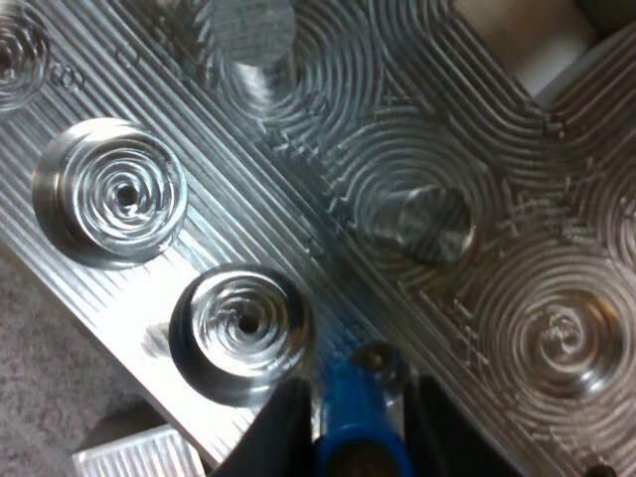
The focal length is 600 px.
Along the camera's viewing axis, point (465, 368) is 17.3 cm out.
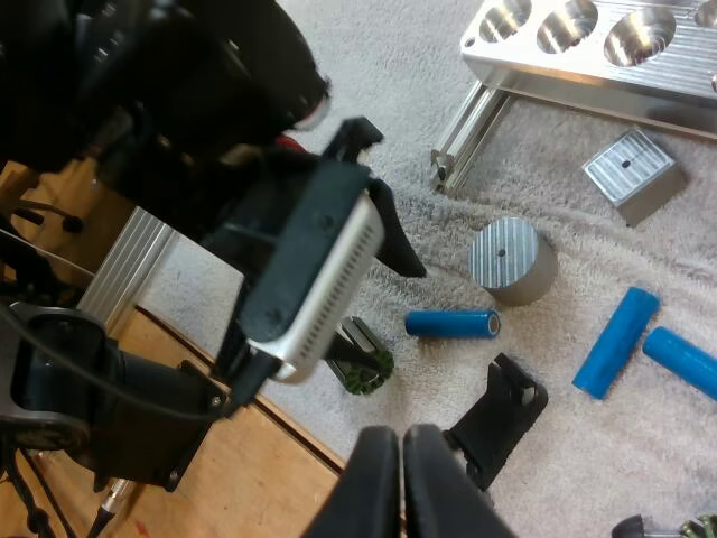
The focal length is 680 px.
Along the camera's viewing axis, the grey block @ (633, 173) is 39.6 cm out.
